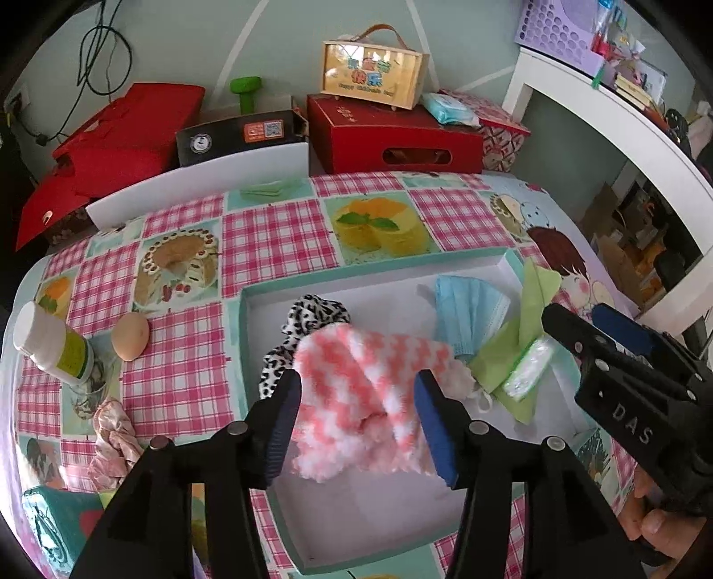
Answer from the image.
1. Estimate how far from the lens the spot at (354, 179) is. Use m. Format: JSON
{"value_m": 0.356}
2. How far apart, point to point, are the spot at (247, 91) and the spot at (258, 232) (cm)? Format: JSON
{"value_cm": 41.4}
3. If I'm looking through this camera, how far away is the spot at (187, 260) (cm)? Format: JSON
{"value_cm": 26.5}
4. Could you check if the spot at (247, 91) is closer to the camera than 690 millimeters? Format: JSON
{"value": true}
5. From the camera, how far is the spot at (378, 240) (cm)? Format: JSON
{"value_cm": 30.1}
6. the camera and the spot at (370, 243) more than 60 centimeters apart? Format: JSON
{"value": false}
